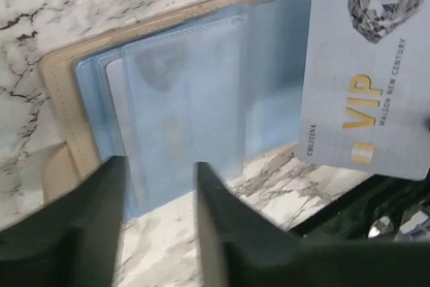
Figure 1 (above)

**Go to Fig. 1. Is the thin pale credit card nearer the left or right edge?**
Right.

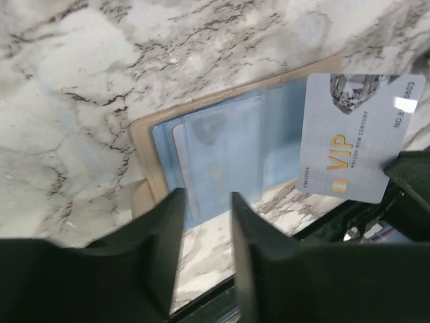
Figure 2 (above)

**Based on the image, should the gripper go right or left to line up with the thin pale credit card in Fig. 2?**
Right.

